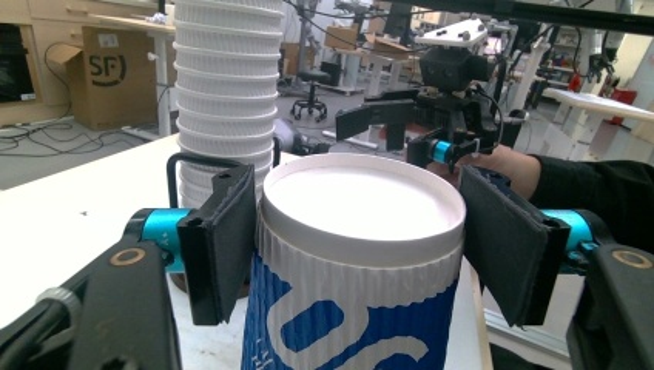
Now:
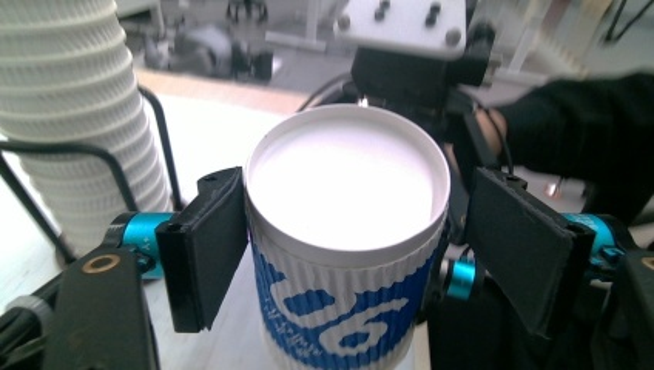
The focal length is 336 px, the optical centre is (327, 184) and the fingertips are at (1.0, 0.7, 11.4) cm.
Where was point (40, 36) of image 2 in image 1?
[236, 83]
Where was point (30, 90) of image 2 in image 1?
[219, 117]
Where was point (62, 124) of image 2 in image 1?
[227, 144]
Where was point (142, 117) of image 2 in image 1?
[269, 156]
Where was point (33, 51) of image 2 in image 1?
[230, 92]
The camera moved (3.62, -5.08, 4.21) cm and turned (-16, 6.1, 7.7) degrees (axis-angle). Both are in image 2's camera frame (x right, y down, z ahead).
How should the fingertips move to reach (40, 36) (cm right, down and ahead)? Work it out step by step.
In image 1: (236, 83)
Lens distortion: small
Corrected for the turn = (236, 83) rotated by (16, -6.1, -7.7) degrees = (158, -20)
Shift in x = 158 - 40 = 118 px
Pixels from centre = 158 - 327 = -169 px
Depth = (focal length × move right - pixels from centre × move ahead) / shift = (336 × 3.62 - (-169) × 4.21) / 118 = (1216.32 - (-711.49)) / 118 = 1927.81 / 118 = 16.3 cm
Right of the camera = (x - centre x) × depth / focal length = (40 - 327) × 16.3 / 336 = -13.9 cm
Down from the camera = (y - centre y) × depth / focal length = (36 - 184) × 16.3 / 336 = -7.2 cm
Offset = (right, down, depth) - fingertips = (-13.9, -7.2, 16.3) - (1.0, 0.7, 11.4) = (-14.9, -7.9, 4.9) cm
Would closing now pinch that exact spot? no
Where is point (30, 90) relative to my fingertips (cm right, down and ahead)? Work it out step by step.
In image 1: (219, 117)
Lens distortion: small
Corrected for the turn = (219, 117) rotated by (16, -6.1, -7.7) degrees = (148, 26)
Shift in x = 148 - 30 = 118 px
Pixels from centre = 148 - 327 = -179 px
Depth = (focal length × move right - pixels from centre × move ahead) / shift = (336 × 3.62 - (-179) × 4.21) / 118 = (1216.32 - (-753.59)) / 118 = 1969.91 / 118 = 16.7 cm
Right of the camera ≈ -14.9 cm
Down from the camera ≈ -4.8 cm
Offset = (right, down, depth) - fingertips = (-14.9, -4.8, 16.7) - (1.0, 0.7, 11.4) = (-15.9, -5.5, 5.3) cm
Would closing now pinch that exact spot? no
